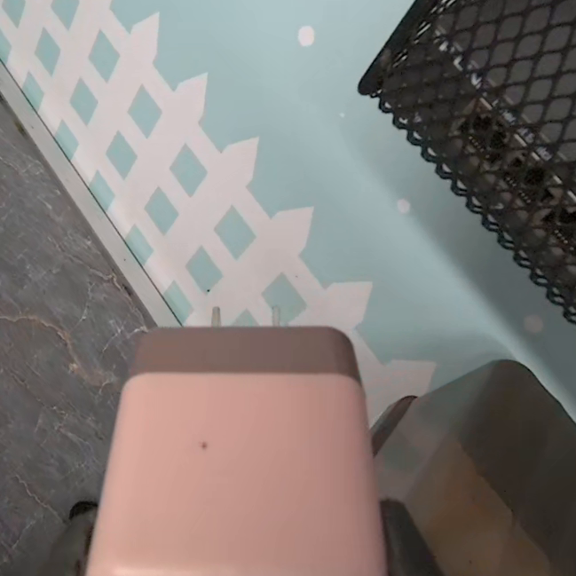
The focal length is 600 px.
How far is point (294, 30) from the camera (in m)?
0.376
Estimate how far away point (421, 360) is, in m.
0.381
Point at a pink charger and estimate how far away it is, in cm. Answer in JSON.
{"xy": [240, 493], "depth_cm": 8.4}
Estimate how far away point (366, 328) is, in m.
0.401
